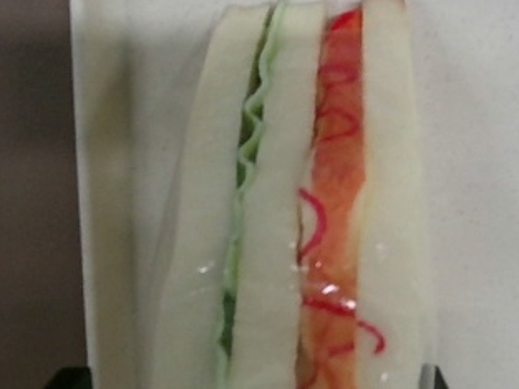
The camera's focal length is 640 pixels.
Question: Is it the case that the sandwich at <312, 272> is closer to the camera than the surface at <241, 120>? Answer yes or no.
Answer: Yes.

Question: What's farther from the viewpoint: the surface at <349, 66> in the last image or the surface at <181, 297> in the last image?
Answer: The surface at <349, 66> in the last image.

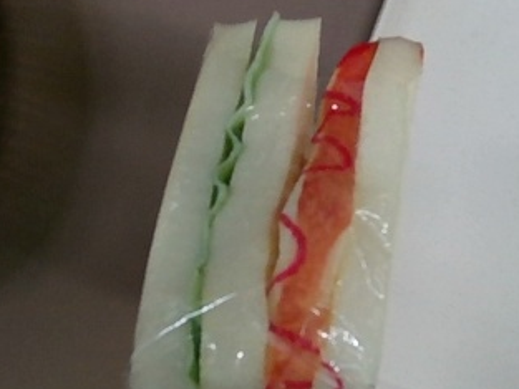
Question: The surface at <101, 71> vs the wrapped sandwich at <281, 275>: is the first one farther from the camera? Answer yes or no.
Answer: Yes.

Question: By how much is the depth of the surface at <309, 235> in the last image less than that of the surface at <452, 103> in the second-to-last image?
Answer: 44 mm.

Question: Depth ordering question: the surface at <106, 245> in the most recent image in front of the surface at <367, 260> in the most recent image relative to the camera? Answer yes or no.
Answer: No.

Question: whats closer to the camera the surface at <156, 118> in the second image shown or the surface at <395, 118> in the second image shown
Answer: The surface at <395, 118> in the second image shown.

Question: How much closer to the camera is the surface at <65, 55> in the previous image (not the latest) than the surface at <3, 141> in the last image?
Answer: 194 mm.

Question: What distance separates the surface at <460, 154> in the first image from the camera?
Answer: 174 mm.

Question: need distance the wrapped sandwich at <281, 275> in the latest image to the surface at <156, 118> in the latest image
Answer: 246 mm.

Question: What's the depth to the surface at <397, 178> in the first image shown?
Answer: 135 mm.

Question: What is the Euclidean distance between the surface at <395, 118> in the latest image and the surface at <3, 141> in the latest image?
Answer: 294 mm.

